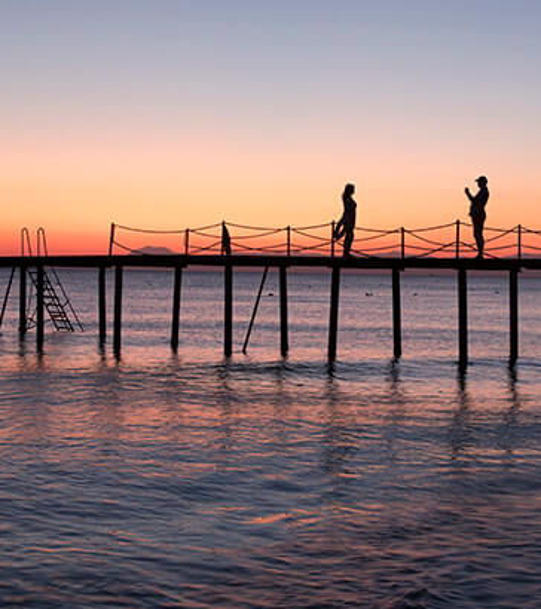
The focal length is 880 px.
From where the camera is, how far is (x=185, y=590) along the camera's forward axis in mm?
9154

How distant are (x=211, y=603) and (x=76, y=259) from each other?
93.0 feet

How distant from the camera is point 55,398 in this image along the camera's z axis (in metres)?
24.1

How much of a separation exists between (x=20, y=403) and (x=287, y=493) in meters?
11.6

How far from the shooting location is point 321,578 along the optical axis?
31.2ft

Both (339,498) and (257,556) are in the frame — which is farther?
(339,498)

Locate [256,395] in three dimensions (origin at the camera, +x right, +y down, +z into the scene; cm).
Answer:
(-40, 259, 2521)

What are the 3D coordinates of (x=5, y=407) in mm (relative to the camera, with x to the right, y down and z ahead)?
(-6652, 2585, 22291)

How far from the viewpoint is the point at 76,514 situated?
1229cm

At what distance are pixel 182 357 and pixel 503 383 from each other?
13918 millimetres

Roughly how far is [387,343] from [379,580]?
37.0m

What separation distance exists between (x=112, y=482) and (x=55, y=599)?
214 inches

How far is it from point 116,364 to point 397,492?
21.1 metres

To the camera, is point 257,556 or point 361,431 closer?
point 257,556

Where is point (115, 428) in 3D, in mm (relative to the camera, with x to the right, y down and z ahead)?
(-3407, 2718, 19518)

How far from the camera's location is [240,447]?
17.5 m

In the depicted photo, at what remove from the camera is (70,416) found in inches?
831

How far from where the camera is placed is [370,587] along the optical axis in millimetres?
9226

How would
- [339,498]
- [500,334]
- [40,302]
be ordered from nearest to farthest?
1. [339,498]
2. [40,302]
3. [500,334]

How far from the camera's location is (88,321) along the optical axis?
2437 inches

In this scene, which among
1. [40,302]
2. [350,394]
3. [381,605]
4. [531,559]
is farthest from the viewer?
[40,302]

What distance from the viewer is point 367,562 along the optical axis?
1017cm
